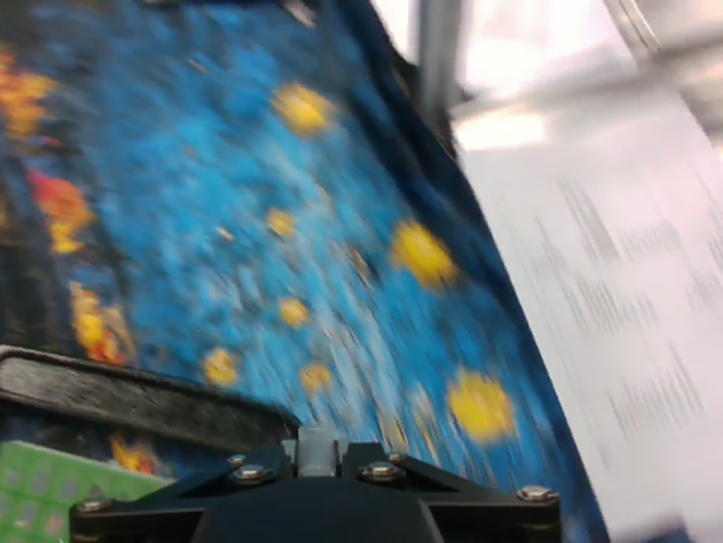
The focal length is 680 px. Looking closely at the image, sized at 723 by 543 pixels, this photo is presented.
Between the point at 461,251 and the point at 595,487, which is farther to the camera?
the point at 461,251

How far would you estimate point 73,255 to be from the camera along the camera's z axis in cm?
55.7

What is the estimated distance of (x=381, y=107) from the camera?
1.998ft

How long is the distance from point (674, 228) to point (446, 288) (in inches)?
7.45

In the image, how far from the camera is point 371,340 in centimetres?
52.7

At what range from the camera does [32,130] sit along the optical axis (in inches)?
23.86

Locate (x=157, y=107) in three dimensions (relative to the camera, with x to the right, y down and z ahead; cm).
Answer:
(-18.7, -14.9, 61.4)

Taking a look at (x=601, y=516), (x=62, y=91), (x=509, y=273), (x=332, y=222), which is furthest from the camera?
(x=62, y=91)

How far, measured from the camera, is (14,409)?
0.508 meters

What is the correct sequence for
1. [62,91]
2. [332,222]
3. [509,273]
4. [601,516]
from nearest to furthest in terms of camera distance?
[601,516], [509,273], [332,222], [62,91]

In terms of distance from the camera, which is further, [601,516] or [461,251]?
[461,251]

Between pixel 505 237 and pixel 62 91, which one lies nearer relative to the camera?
pixel 505 237

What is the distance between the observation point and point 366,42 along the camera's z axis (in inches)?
24.71

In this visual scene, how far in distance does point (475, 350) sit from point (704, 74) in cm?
33.3

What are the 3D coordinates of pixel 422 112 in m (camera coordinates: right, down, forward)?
(0.049, -0.129, 0.555)

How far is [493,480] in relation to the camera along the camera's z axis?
487 millimetres

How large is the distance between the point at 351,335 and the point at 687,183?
1.001ft

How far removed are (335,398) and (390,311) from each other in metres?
0.082

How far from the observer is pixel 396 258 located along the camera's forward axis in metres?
0.554

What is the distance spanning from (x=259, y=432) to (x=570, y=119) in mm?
368

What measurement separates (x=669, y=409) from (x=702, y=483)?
0.052 meters

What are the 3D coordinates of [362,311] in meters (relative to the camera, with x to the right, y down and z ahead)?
(0.001, 0.031, 0.537)

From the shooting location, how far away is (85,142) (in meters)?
0.600
